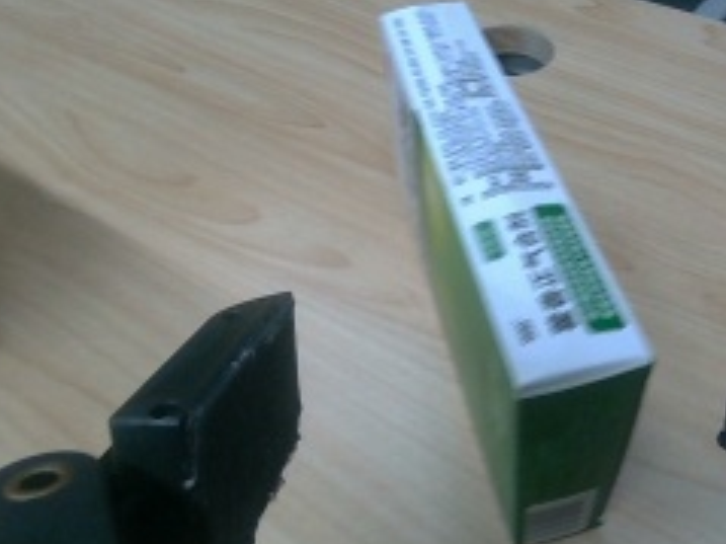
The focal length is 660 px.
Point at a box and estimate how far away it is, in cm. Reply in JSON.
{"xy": [551, 347], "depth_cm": 12.5}
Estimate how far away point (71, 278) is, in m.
0.266
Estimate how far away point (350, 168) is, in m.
0.299
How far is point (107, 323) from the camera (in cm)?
25.1
